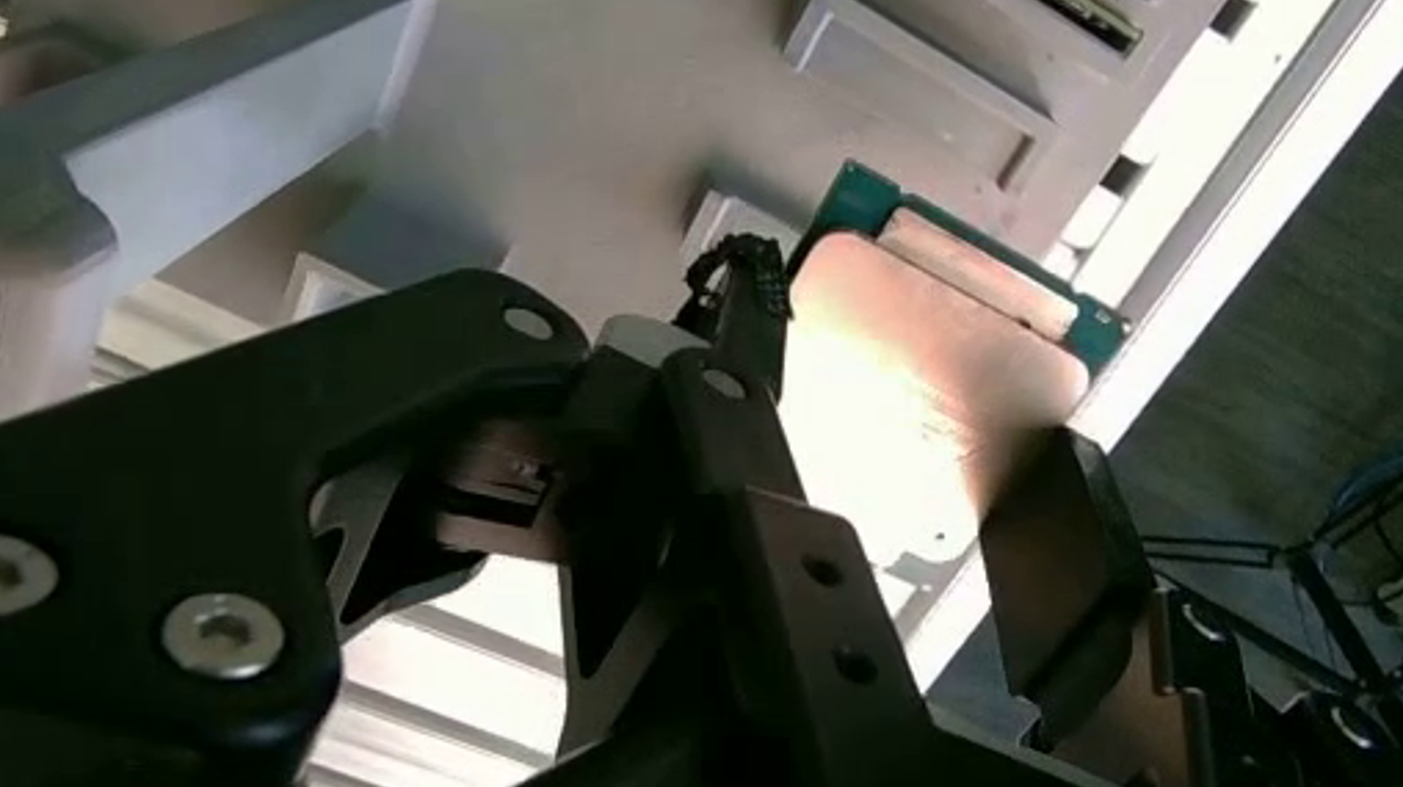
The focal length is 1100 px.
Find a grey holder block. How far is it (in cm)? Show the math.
Position in the image: (849, 45)
Edges: (801, 19), (1037, 156)
Apparent size = sqrt((1037 - 801)^2 + (156 - 19)^2) = 273 px
Physical size ≈ 5.7 cm
Depth = focal length * physical size / apparent size = 1100 * 5.7 / 273 = 23.0 cm
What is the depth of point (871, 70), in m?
0.222
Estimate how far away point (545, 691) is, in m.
0.331
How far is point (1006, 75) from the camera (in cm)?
22.9
